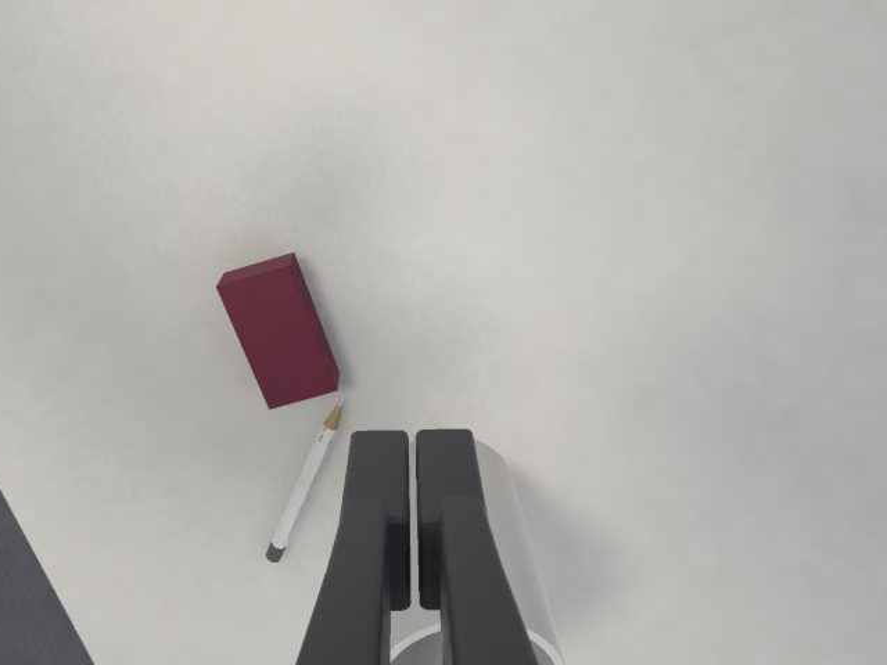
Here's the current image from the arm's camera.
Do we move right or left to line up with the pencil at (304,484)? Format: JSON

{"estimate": "left"}

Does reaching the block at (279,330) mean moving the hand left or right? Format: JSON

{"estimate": "left"}

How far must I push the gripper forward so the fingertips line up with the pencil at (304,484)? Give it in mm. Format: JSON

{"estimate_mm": 199}

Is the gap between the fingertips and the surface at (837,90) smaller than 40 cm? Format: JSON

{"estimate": true}

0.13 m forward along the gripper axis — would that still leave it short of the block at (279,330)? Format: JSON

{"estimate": true}

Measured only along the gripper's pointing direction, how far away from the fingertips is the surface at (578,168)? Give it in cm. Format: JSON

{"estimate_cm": 20.3}

